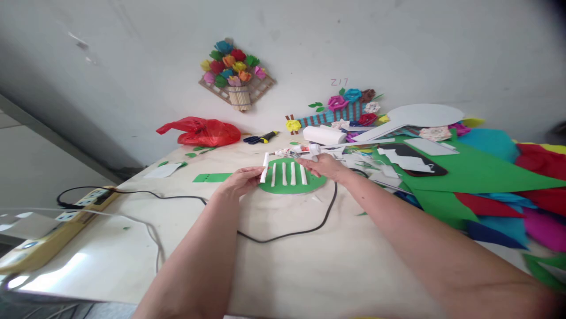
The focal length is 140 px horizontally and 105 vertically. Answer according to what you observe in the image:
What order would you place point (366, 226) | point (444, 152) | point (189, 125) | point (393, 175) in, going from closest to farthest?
point (366, 226), point (393, 175), point (444, 152), point (189, 125)

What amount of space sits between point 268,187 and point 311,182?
0.12 meters

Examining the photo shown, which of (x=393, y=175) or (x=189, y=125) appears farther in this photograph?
(x=189, y=125)

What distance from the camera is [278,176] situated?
38.4 centimetres

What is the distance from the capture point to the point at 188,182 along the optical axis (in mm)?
409

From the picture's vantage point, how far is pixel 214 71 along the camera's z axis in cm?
50.1

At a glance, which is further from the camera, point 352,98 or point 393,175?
point 352,98

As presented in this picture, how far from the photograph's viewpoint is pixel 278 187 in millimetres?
351

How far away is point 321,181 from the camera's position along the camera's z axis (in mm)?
362

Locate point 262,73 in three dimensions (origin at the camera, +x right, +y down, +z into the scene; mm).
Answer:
(-55, -398, 491)

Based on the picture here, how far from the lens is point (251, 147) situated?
583mm

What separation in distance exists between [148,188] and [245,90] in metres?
0.56

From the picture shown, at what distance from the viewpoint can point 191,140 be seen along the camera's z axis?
0.60 m

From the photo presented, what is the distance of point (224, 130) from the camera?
1.961ft

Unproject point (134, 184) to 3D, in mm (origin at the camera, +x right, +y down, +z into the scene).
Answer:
(-451, 109, 432)

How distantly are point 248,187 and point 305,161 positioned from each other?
16.2cm

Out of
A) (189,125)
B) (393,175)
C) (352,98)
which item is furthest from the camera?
(189,125)

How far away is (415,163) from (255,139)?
0.55 metres

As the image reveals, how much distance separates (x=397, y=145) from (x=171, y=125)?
858mm

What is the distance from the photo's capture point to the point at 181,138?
0.63 metres

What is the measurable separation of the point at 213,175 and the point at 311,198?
0.991 feet

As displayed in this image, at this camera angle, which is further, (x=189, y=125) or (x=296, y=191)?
(x=189, y=125)

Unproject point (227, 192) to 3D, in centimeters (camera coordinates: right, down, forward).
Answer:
(-10.8, 9.7, 29.4)
